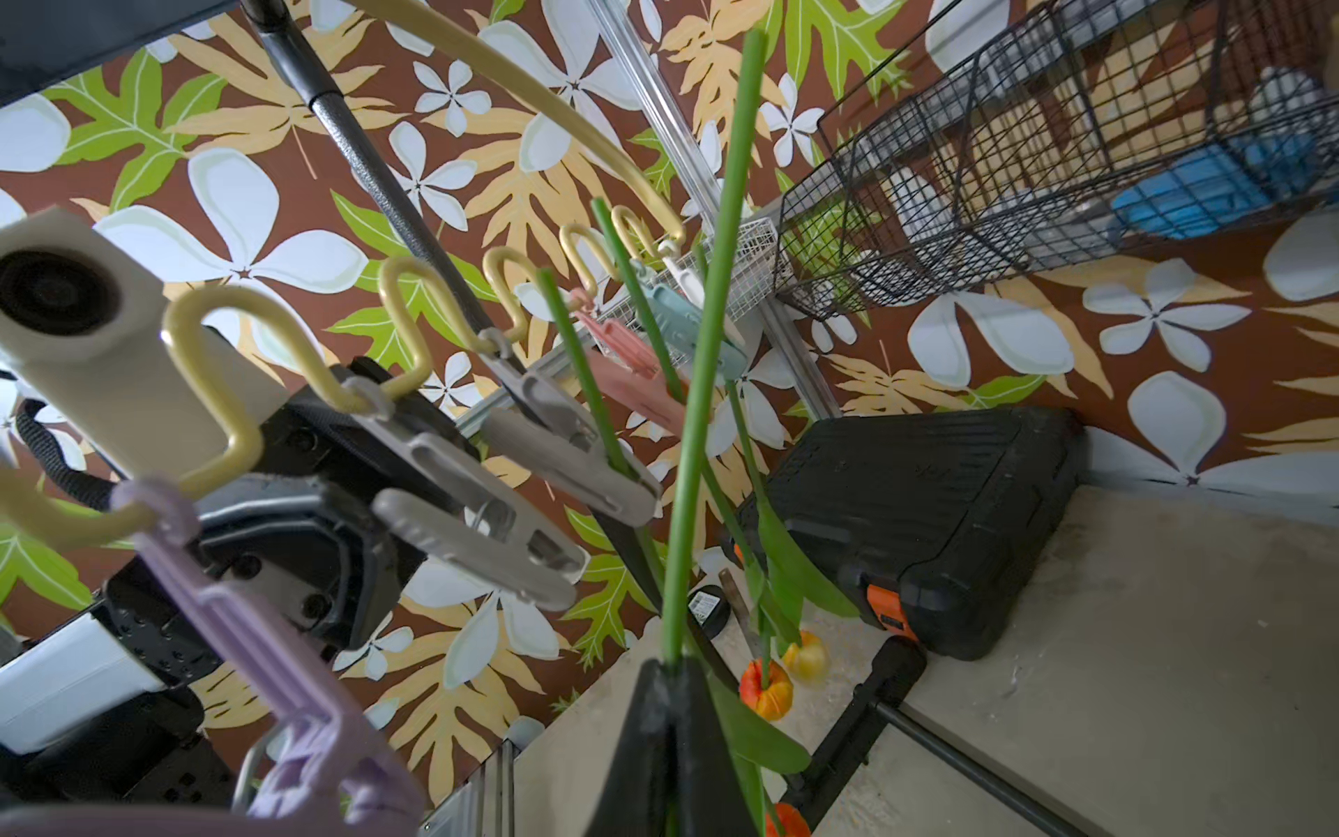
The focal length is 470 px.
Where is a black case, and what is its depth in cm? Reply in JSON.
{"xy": [918, 503], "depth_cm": 49.2}
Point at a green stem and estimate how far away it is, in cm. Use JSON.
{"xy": [750, 68], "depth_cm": 9.5}
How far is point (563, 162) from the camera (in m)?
0.702
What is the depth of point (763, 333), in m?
0.838
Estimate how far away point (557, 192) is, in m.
0.701
